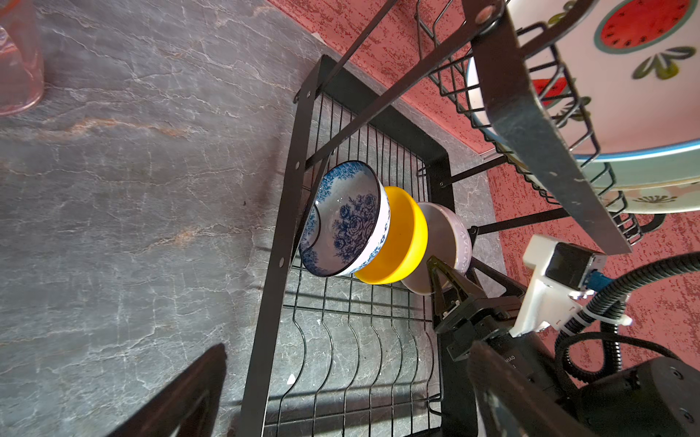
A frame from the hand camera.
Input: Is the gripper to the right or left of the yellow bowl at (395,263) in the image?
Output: left
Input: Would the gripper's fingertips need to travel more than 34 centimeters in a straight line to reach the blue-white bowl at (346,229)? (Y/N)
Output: N.
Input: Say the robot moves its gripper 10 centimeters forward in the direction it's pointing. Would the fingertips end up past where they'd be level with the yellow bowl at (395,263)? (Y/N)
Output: N.
